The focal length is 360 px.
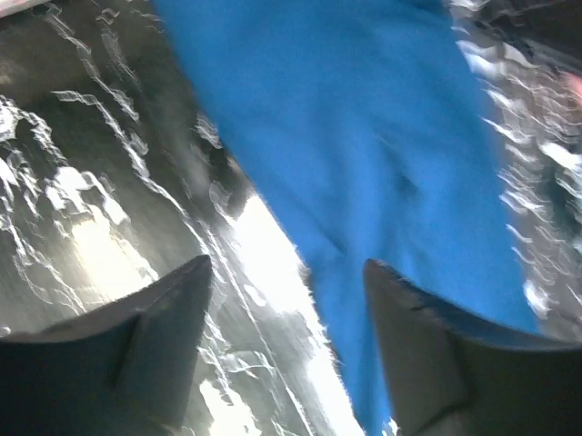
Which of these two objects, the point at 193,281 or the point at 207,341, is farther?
the point at 207,341

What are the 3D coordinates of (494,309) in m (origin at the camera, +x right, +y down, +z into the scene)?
(0.200, 0.087, 0.348)

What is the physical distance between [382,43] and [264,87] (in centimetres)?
8.9

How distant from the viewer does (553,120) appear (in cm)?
32.0

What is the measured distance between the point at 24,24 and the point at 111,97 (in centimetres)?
5.3

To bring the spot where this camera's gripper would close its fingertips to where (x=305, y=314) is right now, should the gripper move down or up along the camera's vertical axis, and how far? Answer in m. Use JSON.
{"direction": "down", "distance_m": 0.057}

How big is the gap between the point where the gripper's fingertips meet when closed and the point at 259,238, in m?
0.11

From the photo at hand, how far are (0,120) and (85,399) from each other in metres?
0.20

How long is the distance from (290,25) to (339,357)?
261 mm

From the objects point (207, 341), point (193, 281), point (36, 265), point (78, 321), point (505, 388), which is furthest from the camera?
point (207, 341)

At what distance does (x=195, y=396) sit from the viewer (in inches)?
10.87

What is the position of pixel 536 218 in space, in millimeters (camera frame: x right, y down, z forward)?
(240, -3, 344)

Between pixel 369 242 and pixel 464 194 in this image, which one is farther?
pixel 464 194

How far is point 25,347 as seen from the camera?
4.7 centimetres

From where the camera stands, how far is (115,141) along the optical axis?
8.51 inches

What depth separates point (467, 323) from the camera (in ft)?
0.26

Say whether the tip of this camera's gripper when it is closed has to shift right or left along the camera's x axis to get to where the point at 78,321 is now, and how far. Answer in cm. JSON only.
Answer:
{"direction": "left", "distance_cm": 4.6}

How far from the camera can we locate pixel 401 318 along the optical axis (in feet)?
0.34

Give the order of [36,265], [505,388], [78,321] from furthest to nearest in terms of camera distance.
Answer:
1. [36,265]
2. [78,321]
3. [505,388]

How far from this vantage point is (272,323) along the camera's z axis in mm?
281

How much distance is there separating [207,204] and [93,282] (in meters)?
0.09

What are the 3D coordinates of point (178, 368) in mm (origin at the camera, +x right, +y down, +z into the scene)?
(-35, 45, 109)

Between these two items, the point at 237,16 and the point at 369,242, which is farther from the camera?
the point at 369,242

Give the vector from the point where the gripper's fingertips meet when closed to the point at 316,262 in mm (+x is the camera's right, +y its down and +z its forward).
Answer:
(20, 12, 125)

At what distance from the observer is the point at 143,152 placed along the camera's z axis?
0.730 ft

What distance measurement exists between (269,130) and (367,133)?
0.07m

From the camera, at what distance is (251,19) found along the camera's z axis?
0.21 meters
